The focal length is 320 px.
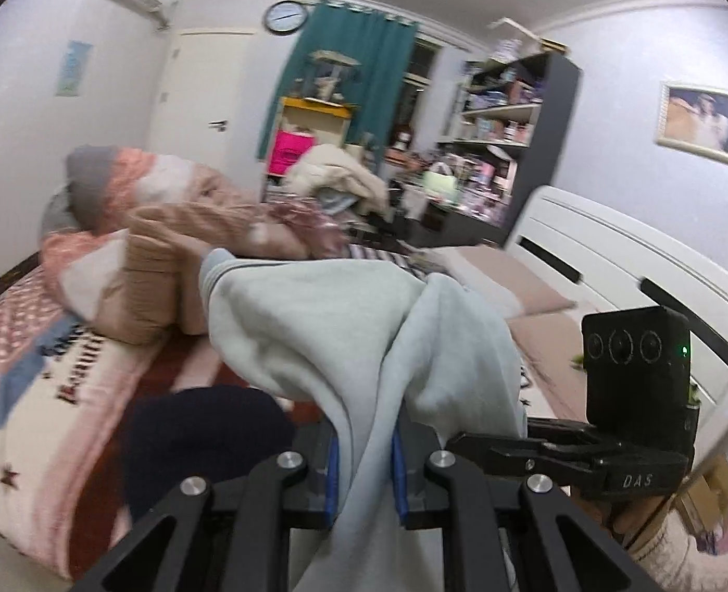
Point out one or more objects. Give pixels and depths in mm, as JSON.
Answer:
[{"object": "pale blue fleece garment", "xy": [345, 328], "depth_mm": 118}, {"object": "bookshelf", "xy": [513, 135], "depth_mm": 1671}, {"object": "dark navy garment", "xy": [200, 442], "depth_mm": 257}, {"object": "white headboard", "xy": [627, 271], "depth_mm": 928}]

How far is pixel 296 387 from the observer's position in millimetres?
110

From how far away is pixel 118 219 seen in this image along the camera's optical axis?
2.364 feet

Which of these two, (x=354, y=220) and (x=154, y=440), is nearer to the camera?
(x=154, y=440)

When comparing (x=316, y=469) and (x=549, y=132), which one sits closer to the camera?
(x=316, y=469)

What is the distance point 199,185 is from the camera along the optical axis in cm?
86.5

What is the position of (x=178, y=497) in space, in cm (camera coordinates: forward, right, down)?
(5.8, -4.7, 5.0)

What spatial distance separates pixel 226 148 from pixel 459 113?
2230mm

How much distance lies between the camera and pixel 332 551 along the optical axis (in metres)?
0.080

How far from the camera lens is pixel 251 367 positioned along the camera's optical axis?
119 millimetres

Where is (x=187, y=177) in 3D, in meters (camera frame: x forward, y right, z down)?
(0.853, -0.557, -0.383)

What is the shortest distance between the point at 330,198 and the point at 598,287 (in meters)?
1.547

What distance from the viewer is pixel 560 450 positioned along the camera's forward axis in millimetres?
117

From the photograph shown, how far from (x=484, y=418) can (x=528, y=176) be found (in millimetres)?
1856

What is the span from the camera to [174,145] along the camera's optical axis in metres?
2.575

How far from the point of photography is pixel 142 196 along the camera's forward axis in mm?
745

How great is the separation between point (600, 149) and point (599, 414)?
1.733 metres

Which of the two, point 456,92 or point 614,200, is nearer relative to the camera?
point 614,200
